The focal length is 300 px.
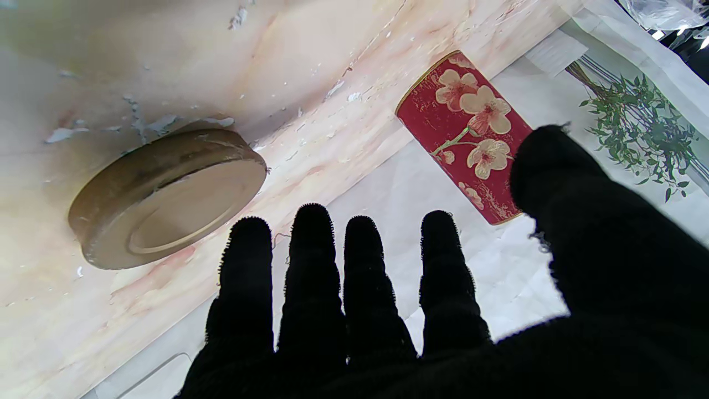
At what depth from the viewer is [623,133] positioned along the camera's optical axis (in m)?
0.700

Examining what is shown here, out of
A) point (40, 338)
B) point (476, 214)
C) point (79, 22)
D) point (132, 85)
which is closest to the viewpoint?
point (79, 22)

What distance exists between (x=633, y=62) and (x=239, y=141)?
1.039 meters

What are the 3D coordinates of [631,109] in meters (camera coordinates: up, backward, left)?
(0.209, -0.725, -0.656)

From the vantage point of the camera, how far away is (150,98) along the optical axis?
0.108 meters

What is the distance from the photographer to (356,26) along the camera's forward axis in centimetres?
16.1

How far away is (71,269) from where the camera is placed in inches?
6.26

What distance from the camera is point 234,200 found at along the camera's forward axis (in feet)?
0.597

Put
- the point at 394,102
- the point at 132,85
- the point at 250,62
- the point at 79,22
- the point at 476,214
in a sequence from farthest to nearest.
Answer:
1. the point at 476,214
2. the point at 394,102
3. the point at 250,62
4. the point at 132,85
5. the point at 79,22

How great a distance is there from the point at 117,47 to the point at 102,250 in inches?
3.44

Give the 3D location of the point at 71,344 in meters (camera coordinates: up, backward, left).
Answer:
(-0.119, -0.238, 0.231)

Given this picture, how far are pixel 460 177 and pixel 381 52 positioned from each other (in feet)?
0.548

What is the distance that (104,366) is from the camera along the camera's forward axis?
0.359 m

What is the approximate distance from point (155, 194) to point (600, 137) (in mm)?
862

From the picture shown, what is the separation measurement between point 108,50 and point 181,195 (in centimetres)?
6.7

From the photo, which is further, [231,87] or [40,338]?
[40,338]

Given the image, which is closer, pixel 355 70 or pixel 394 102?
pixel 355 70

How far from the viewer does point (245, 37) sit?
11.6cm

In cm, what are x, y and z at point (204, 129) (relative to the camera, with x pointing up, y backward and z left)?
(3.1, -14.2, 7.3)

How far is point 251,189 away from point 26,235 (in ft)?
0.315

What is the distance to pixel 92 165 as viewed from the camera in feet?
0.372

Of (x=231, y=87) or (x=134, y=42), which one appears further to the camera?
(x=231, y=87)

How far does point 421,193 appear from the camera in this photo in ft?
1.949
